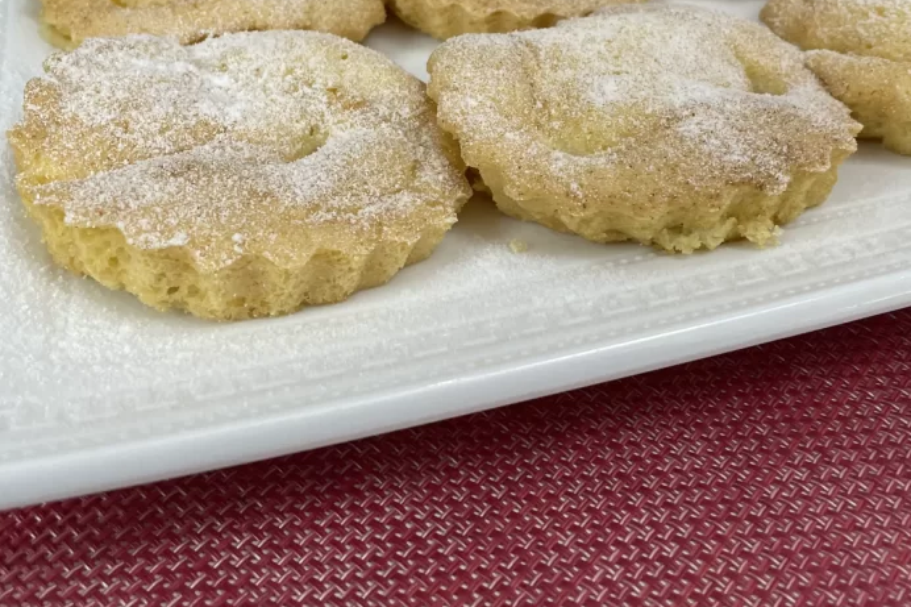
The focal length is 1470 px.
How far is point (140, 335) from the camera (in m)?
0.302
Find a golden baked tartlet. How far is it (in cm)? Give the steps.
Position in the image: (236, 169)
Endpoints: (17, 156), (466, 184)
Size in pixels = sqrt((466 - 17)^2 + (184 - 156)^2) = 450 px
Real size: about 9.8 cm
Depth = focal length * real size / size in pixels = 1470 * 9.8 / 450 = 32.0 cm
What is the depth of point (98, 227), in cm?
30.2
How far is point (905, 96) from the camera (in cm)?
33.7
